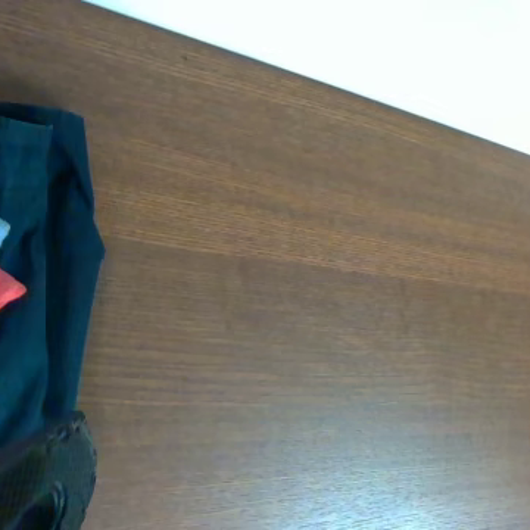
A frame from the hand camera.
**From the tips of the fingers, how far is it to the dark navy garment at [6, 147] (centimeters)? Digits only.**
23

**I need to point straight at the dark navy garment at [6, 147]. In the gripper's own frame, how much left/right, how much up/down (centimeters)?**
left 16, then up 2

